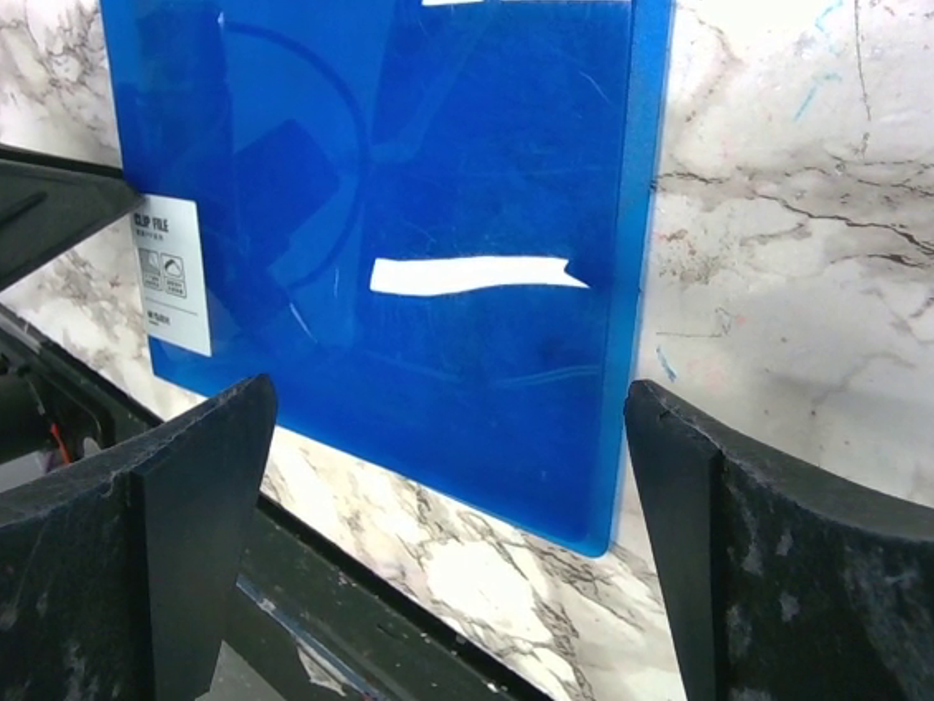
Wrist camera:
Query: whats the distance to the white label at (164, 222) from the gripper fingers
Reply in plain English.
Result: The distance separating the white label at (164, 222) from the fingertips is 20.1 cm.
